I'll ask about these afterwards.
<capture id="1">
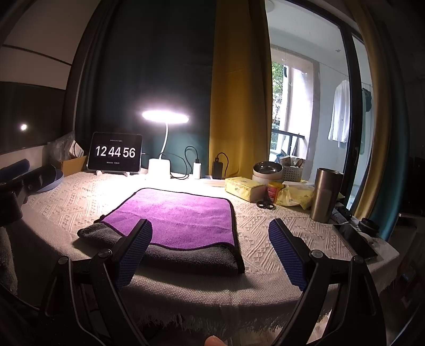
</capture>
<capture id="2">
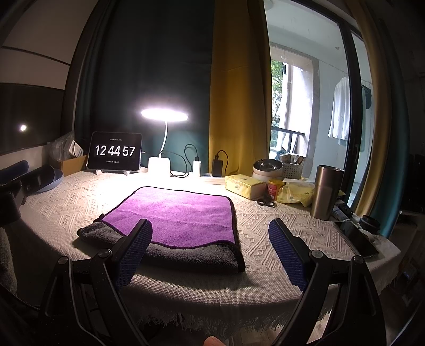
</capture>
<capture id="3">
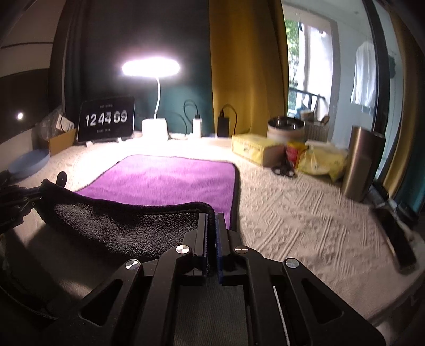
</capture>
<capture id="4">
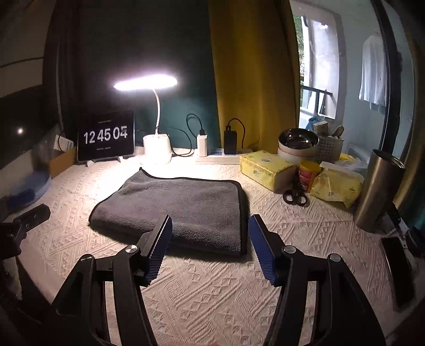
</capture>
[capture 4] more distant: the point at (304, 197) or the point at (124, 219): point at (304, 197)
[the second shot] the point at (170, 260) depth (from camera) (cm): 21.5
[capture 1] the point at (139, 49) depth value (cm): 56.7
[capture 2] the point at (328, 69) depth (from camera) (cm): 159.2
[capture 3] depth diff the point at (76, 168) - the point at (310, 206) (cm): 8.7
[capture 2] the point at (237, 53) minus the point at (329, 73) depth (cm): -104.5
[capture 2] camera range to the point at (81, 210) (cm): 30.8
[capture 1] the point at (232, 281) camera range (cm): 20.4
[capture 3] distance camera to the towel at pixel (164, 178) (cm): 31.6
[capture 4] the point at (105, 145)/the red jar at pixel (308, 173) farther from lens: point at (105, 145)
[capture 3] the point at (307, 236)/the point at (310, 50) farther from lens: point at (310, 50)
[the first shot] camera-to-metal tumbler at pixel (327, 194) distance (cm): 36.9
